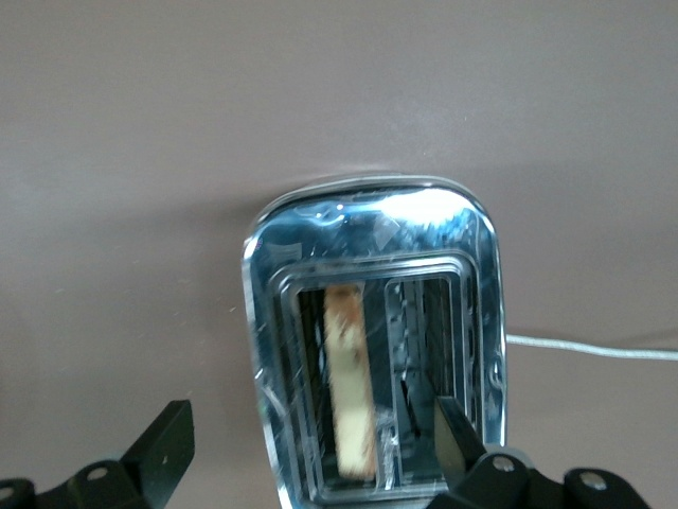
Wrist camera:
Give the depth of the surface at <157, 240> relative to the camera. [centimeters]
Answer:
roughly 41.9 cm
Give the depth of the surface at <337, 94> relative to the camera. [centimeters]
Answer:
roughly 38.9 cm
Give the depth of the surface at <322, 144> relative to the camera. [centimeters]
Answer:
roughly 39.8 cm
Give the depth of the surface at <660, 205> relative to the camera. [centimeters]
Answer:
roughly 40.5 cm
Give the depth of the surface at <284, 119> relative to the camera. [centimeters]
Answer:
roughly 39.4 cm
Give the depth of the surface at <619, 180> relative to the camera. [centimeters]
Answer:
roughly 40.1 cm
